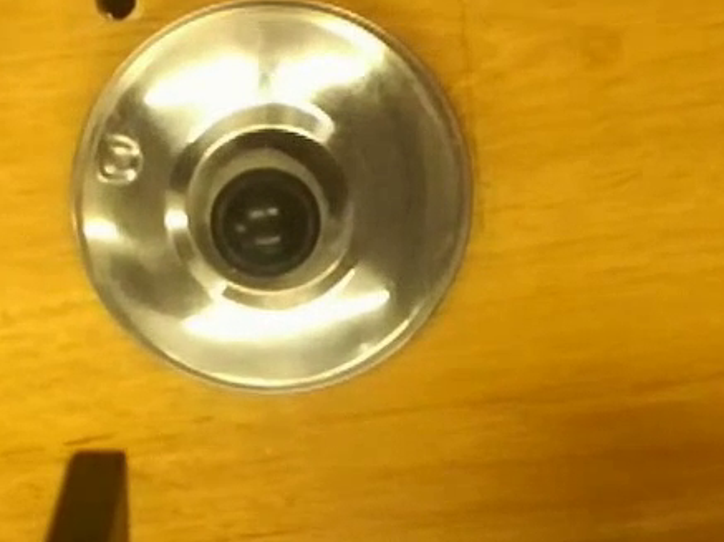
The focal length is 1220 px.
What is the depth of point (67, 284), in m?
0.305
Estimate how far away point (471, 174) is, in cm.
28.2
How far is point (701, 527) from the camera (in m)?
0.320
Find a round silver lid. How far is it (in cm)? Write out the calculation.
Location: (272, 150)
Edges: (73, 195), (469, 195)
Apparent span = 469 − 73 = 396 px
Real span ≈ 9.3 cm
Distance = focal length × real span ÷ apparent span = 1220 × 9.3 ÷ 396 = 28.7 cm
